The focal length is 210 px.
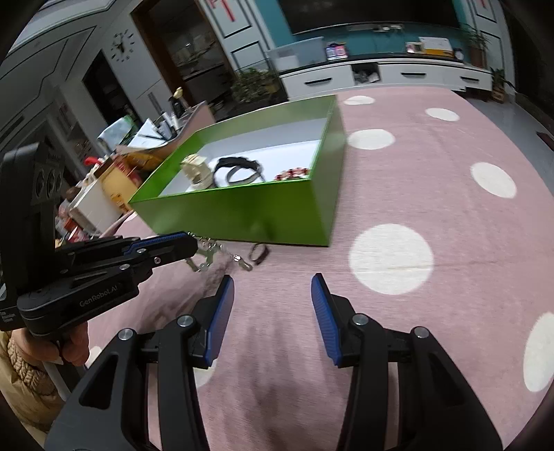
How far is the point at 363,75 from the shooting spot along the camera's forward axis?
1341 millimetres

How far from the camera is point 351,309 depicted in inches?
3.42

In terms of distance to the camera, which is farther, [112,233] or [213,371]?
[112,233]

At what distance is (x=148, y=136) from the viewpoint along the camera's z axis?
1.461 ft

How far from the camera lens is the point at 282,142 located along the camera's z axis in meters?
0.34

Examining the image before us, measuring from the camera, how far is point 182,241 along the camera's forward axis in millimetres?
156

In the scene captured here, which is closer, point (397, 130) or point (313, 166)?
point (313, 166)

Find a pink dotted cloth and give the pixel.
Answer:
[415, 194]

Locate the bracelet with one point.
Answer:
(207,254)

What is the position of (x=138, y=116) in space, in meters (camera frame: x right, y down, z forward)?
(-2.034, -1.626, 2.413)

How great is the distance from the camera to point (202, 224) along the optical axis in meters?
0.23

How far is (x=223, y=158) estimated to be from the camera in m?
0.23

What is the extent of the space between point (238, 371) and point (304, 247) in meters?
0.12

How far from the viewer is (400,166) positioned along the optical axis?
0.713ft

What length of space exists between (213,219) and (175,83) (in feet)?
9.29

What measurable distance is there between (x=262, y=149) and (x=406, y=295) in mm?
320

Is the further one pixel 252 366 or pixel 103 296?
pixel 252 366

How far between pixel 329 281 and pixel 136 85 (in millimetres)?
3283

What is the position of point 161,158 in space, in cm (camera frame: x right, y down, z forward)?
(-31.0, -18.5, 51.1)
